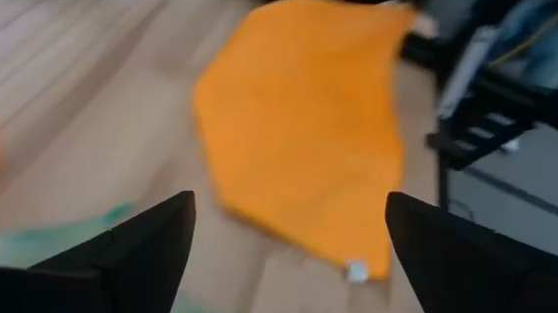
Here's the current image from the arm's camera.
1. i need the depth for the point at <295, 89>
Its depth is about 45.2 centimeters.
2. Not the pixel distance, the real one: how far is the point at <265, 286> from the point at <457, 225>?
25.6 centimeters or so.
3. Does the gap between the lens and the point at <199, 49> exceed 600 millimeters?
No
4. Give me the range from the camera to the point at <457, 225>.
The point at <457, 225> sits about 8.2 centimeters away.
